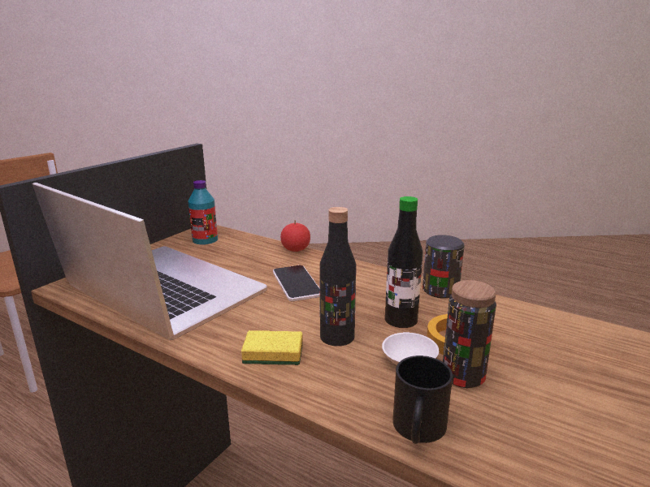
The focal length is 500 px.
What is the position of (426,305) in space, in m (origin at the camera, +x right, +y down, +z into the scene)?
(0.196, 0.120, 0.961)

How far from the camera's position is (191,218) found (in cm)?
123.9

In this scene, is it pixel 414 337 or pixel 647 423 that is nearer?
pixel 647 423

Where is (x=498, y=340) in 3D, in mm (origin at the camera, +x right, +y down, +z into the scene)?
(296, 166, 847)

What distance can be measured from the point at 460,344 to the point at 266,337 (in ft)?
1.006

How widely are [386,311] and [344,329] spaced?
11.1 centimetres

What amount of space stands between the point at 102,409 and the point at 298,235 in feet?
2.157

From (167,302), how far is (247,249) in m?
0.311

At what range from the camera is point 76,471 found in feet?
3.963

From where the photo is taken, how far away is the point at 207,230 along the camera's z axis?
1.244 meters

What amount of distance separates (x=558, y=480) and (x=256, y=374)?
42.7cm

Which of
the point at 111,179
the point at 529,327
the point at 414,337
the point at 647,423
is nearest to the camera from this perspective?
the point at 647,423

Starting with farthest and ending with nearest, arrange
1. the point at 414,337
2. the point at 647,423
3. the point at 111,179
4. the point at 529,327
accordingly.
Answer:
the point at 111,179 → the point at 529,327 → the point at 414,337 → the point at 647,423

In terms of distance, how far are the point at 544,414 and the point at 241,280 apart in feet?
2.020

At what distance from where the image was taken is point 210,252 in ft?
3.955

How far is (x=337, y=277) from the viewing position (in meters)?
0.784

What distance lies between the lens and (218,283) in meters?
1.024

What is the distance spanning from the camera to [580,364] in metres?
0.785

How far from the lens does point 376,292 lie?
39.81 inches

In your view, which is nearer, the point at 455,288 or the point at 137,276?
the point at 455,288

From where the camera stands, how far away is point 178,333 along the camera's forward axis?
854 mm

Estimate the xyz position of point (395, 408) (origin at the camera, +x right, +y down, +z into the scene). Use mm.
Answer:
(92, 215, 646)
